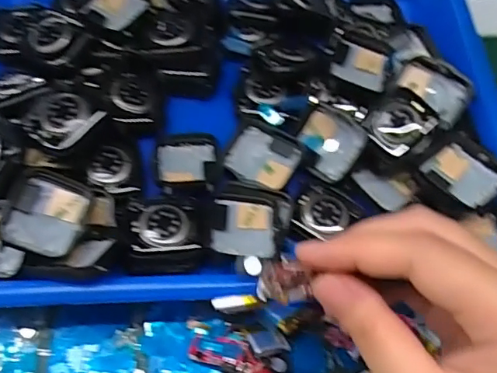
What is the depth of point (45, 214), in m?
0.242
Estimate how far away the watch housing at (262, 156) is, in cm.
28.9
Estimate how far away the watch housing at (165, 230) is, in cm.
25.8
